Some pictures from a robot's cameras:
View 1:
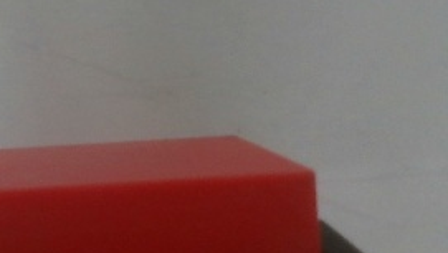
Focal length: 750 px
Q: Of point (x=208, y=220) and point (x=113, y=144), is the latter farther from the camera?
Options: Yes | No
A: Yes
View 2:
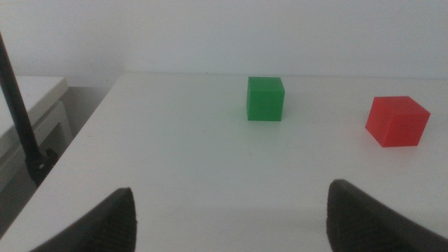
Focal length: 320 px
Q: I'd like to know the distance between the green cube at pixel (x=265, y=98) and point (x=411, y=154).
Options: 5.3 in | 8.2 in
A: 8.2 in
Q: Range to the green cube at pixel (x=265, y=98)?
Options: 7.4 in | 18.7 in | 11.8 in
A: 18.7 in
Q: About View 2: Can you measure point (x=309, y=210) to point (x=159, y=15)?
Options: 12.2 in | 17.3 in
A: 17.3 in
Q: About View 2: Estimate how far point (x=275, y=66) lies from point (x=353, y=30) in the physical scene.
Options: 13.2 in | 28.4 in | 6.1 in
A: 6.1 in
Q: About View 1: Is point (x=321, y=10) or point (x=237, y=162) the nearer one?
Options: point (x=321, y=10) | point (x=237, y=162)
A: point (x=237, y=162)
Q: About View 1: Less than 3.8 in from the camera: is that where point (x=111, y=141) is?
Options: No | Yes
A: No
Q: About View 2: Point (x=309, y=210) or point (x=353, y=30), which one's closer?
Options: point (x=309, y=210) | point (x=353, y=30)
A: point (x=309, y=210)
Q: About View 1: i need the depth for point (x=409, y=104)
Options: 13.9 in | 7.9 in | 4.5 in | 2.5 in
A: 7.9 in
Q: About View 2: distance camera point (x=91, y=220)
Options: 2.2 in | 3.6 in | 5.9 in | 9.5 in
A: 3.6 in
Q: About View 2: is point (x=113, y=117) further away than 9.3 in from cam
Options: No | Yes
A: Yes
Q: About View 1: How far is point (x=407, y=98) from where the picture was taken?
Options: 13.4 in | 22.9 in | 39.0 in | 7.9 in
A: 7.9 in
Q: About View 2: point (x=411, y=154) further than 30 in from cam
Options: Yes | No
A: No
